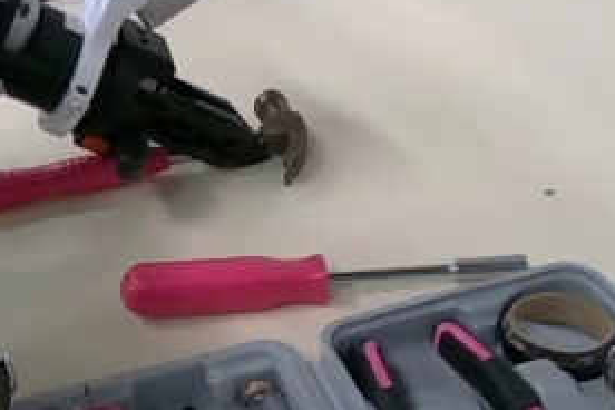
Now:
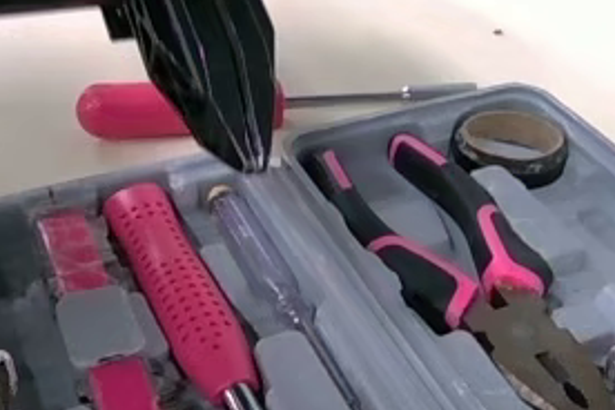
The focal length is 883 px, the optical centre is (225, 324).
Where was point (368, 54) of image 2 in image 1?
[415, 221]
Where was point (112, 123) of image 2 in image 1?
[155, 304]
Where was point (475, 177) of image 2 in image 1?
[522, 372]
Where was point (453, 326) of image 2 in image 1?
out of view
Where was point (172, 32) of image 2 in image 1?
moved
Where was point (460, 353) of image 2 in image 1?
out of view
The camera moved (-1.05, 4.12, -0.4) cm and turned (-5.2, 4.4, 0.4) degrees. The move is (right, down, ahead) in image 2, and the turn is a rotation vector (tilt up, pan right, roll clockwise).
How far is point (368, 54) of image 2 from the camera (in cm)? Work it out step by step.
Match in image 1: (415, 221)
Lens distortion: small
Without the rotation = (415, 221) rotated by (5.2, -4.4, -0.4) degrees = (346, 140)
Parallax in y = 140 − 54 = 86 px
Pixels from centre = 140 − 324 = -184 px
Depth = (focal length × move down − pixels from centre × move ahead) ÷ parallax = (883 × 4.12 − (-184) × (-0.4)) ÷ 86 = (3637.96 − 73.6) ÷ 86 = 3564.36 ÷ 86 = 41.4 cm
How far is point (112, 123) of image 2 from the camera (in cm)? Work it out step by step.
Match in image 1: (155, 304)
Lens distortion: small
Without the rotation = (155, 304) rotated by (5.2, -4.4, -0.4) degrees = (85, 224)
Parallax in y = 224 − 123 = 101 px
Pixels from centre = 224 − 324 = -100 px
Depth = (focal length × move down − pixels from centre × move ahead) ÷ parallax = (883 × 4.12 − (-100) × (-0.4)) ÷ 101 = (3637.96 − 40) ÷ 101 = 3597.96 ÷ 101 = 35.6 cm
